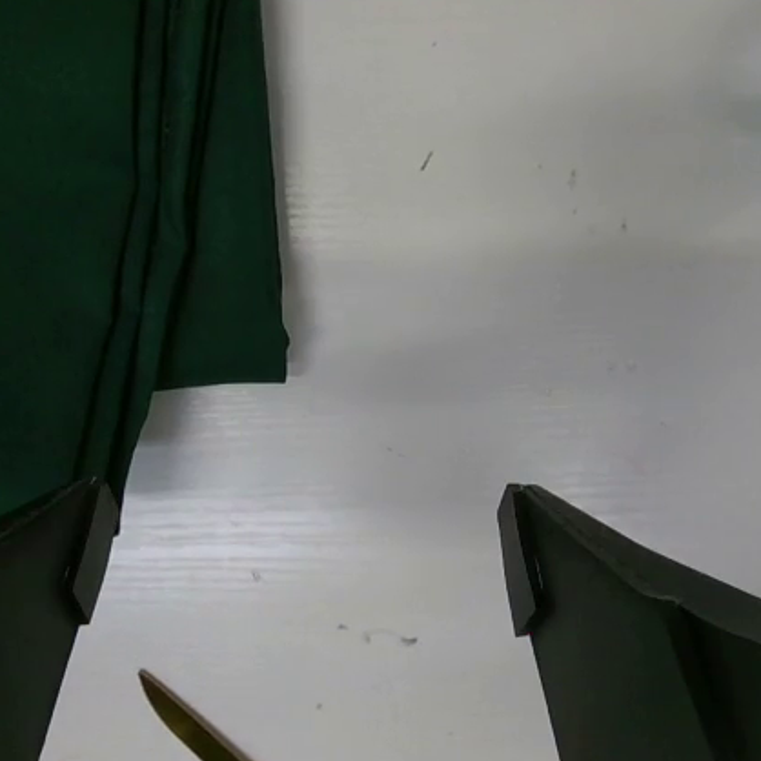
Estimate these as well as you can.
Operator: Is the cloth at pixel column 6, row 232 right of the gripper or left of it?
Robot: Left
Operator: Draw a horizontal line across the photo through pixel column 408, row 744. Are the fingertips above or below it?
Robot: Above
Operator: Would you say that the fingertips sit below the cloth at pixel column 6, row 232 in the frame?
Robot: Yes
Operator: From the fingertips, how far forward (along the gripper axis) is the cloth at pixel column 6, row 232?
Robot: ~4.2 in
